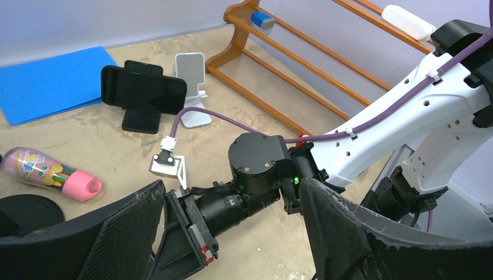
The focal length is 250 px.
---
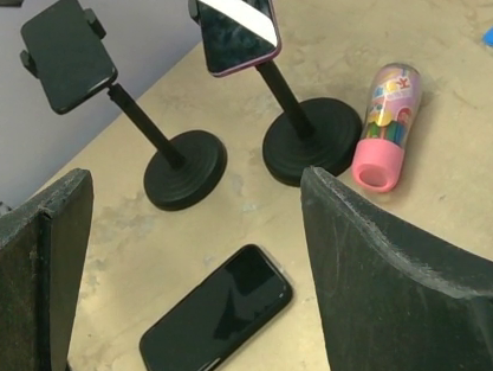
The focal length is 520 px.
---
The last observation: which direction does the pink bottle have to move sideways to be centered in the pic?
left
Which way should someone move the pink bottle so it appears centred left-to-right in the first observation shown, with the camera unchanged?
right
